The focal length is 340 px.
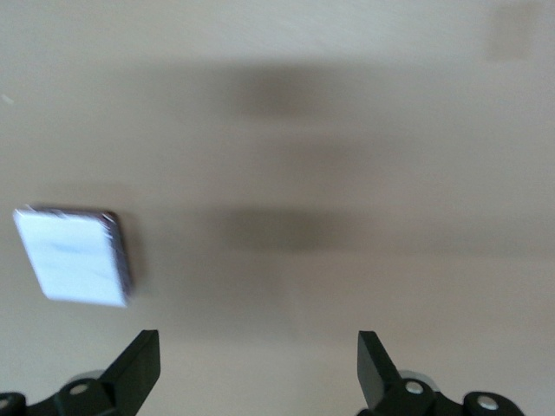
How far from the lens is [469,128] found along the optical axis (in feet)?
0.712

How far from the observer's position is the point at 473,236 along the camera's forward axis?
0.253 m

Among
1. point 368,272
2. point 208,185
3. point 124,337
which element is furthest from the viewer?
point 124,337

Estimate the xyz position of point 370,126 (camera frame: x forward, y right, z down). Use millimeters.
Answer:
(221, 60, -56)

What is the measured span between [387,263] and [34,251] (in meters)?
0.287

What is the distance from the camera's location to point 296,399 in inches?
13.88

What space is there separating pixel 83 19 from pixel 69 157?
0.310ft

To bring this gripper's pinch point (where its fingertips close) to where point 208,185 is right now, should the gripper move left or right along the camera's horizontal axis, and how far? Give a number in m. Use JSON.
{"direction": "left", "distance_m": 0.042}

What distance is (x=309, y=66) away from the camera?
8.13 inches

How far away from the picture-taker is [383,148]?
227 mm

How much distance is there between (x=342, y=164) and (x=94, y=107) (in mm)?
174

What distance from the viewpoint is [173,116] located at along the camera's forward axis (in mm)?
226

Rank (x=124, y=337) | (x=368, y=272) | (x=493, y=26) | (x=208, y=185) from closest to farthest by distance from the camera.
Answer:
(x=493, y=26)
(x=208, y=185)
(x=368, y=272)
(x=124, y=337)

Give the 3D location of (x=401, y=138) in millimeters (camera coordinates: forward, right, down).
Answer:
(223, 81, -49)

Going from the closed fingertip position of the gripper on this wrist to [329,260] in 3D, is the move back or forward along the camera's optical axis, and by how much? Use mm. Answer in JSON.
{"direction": "forward", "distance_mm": 106}

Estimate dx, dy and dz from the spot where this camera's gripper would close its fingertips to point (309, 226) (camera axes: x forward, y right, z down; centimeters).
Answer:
(9.3, 3.2, -5.1)

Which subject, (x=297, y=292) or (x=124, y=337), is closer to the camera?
(x=297, y=292)

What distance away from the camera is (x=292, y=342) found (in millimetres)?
314

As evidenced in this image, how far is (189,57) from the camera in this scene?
0.208 m

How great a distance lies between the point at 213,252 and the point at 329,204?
0.102 meters

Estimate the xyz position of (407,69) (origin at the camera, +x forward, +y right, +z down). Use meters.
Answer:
(0.204, 0.077, -0.087)

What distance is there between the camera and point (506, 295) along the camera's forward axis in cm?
27.5

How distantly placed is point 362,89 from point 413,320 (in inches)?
7.94

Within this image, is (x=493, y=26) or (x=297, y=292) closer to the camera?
(x=493, y=26)

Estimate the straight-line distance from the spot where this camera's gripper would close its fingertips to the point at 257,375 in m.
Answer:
0.203

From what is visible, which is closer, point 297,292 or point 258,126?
point 258,126

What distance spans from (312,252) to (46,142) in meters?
0.213
